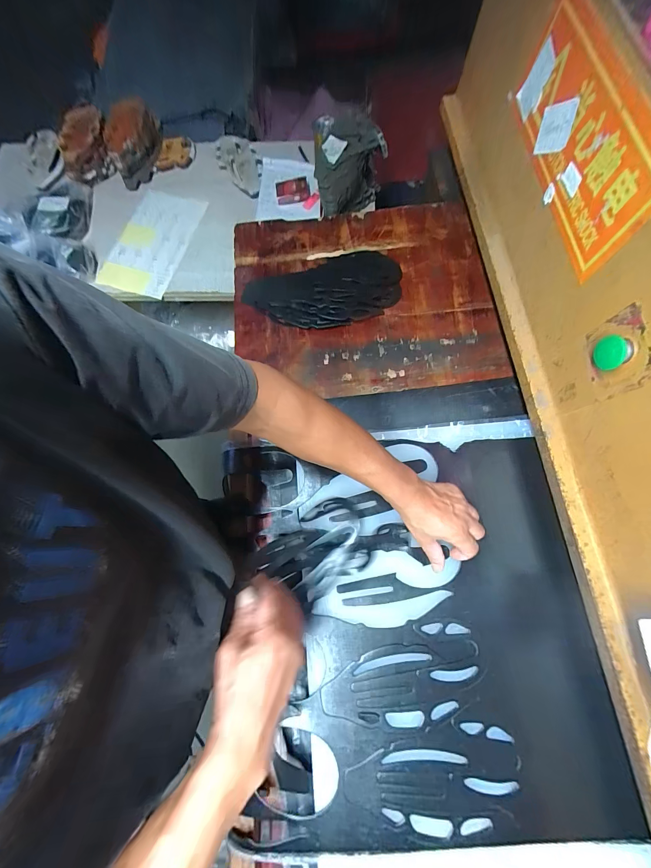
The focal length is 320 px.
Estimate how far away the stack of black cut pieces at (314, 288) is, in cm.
63.6
